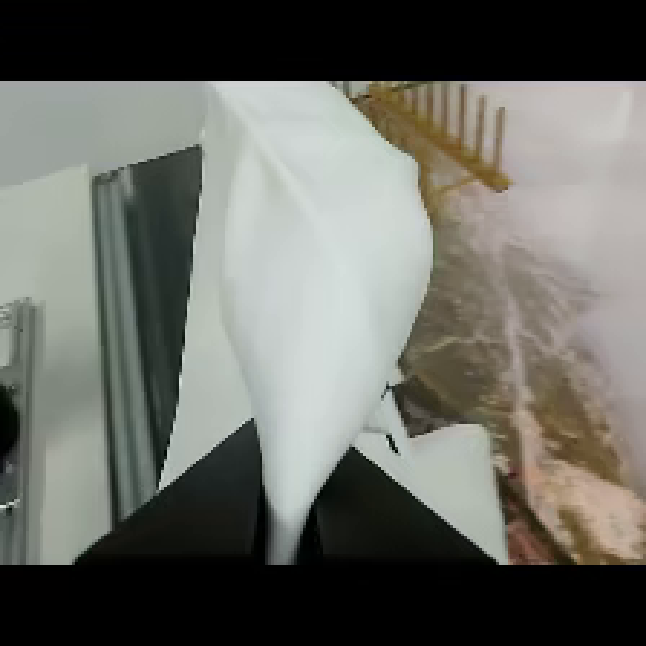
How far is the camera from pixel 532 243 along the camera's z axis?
0.793m

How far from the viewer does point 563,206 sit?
0.831m

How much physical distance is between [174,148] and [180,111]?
0.065 metres

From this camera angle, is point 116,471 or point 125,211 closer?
point 116,471

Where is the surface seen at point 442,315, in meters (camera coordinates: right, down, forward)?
(0.182, -0.047, 0.737)

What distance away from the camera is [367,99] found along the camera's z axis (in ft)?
3.550

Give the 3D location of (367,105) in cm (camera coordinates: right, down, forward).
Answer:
(14.2, -41.0, 107.4)

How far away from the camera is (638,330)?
26.56 inches

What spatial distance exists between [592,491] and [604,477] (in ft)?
0.063

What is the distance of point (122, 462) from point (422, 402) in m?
0.303

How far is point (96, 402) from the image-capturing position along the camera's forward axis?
0.717 m

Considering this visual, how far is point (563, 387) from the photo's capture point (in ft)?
2.109

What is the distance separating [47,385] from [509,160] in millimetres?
681

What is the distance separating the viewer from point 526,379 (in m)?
0.660

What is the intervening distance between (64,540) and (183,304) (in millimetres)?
325

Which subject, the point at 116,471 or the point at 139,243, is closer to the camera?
the point at 116,471

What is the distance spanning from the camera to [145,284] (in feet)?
2.800

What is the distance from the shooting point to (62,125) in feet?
3.557

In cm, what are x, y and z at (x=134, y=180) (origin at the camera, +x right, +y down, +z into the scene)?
(-23.3, -28.4, 105.7)

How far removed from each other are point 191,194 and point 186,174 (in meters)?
0.064

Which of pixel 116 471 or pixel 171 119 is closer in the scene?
pixel 116 471
